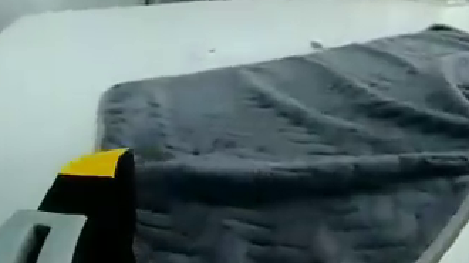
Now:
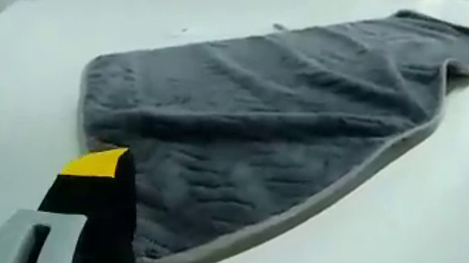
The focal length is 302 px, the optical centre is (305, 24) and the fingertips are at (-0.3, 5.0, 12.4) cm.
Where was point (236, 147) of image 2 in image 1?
[310, 208]
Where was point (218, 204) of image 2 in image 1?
out of view
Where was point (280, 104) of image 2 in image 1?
[347, 144]
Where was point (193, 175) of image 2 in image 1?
[266, 253]
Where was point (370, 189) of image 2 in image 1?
[466, 239]
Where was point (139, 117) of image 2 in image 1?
[179, 174]
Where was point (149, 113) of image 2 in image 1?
[191, 167]
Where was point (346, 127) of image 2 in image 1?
[430, 168]
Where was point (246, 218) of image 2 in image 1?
out of view
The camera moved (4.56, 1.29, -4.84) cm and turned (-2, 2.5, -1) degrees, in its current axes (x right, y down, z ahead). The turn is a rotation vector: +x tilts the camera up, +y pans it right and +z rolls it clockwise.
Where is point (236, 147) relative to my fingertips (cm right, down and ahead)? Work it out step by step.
Match in image 1: (310, 208)
Lens distortion: too large to triangulate
Depth ≈ 21.0 cm
Right of the camera ≈ -5.2 cm
Down from the camera ≈ 9.3 cm
From the fingertips = (right, down, depth) - fingertips = (-5.2, 9.3, 21.0) - (-0.3, 5.0, 12.4) = (-4.9, 4.3, 8.6) cm
If I closed now, would that point be between the fingertips? no
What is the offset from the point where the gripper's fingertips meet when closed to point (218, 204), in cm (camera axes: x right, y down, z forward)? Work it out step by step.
Match in image 1: out of view, so can't triangulate
Depth ≈ 15.1 cm
Right of the camera ≈ -5.2 cm
Down from the camera ≈ 10.7 cm
From the fingertips = (right, down, depth) - fingertips = (-5.2, 10.7, 15.1) - (-0.3, 5.0, 12.4) = (-4.9, 5.7, 2.7) cm
If I closed now, would that point be between the fingertips? no
